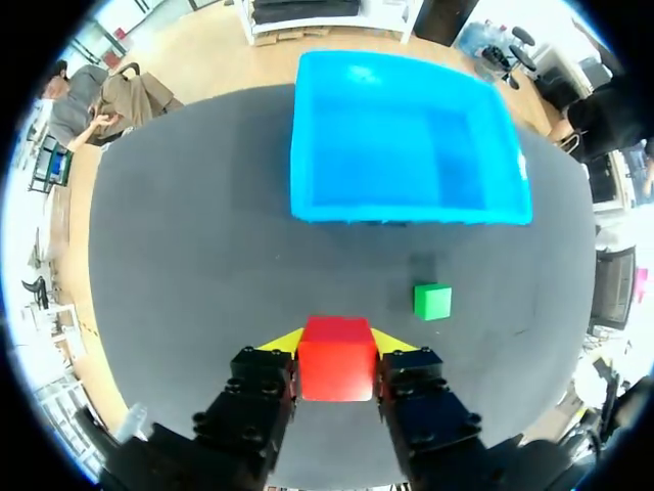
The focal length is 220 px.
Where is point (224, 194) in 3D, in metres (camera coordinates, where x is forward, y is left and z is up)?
(0.206, 0.122, 0.060)

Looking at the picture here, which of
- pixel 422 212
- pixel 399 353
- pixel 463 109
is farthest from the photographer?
pixel 463 109

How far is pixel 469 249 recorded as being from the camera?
0.215 m

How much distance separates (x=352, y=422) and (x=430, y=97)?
412 millimetres

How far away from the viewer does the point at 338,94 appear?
7.62 inches

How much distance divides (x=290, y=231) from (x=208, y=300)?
0.397 feet

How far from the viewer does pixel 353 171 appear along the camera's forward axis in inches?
8.11

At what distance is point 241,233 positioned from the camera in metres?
0.207

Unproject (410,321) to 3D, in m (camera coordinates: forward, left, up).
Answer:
(0.212, -0.079, -0.077)

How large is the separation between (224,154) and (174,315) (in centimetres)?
20.0

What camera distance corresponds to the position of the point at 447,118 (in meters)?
0.210

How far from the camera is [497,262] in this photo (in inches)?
8.56

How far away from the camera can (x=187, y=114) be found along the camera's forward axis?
20.4 centimetres

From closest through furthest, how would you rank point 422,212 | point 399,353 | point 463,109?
point 399,353 < point 422,212 < point 463,109

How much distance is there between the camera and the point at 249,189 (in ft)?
0.681

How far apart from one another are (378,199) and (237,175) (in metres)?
0.153

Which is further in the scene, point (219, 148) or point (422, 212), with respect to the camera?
point (219, 148)

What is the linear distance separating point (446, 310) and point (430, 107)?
23.6 centimetres

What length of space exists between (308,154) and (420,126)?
0.137 m

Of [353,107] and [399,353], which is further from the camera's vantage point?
[353,107]

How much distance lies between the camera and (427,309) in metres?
0.184

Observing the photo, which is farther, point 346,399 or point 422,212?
point 422,212

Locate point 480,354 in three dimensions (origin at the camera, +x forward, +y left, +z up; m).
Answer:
(0.217, -0.194, -0.140)
